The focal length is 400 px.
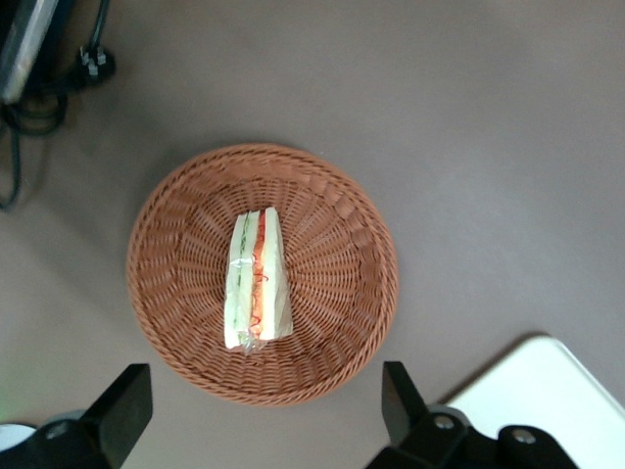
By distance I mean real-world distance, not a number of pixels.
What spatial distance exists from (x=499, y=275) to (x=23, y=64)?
526 mm

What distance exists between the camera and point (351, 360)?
0.435 m

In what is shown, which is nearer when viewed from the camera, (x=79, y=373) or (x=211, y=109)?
(x=211, y=109)

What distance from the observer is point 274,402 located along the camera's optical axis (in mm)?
452

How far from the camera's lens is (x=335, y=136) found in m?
0.441

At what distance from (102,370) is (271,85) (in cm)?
41.9

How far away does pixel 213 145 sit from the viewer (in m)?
0.452

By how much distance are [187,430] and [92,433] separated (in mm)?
478

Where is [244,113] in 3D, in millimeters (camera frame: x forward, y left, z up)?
(443, 76, 134)

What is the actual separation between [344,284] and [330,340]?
7.3cm

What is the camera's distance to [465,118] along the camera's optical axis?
0.430 meters

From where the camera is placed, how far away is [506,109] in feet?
1.397

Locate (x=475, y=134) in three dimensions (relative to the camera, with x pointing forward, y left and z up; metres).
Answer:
(0.432, -0.179, 0.110)

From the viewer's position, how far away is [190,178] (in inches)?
16.24

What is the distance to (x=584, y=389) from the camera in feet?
1.574

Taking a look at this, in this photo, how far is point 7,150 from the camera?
466 millimetres

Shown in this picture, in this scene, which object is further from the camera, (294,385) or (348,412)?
(348,412)

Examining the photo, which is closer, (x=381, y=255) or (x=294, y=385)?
(x=381, y=255)

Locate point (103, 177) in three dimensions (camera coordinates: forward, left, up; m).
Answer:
(0.466, 0.245, 0.067)

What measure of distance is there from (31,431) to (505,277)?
646mm

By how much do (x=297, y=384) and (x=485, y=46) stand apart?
425 millimetres
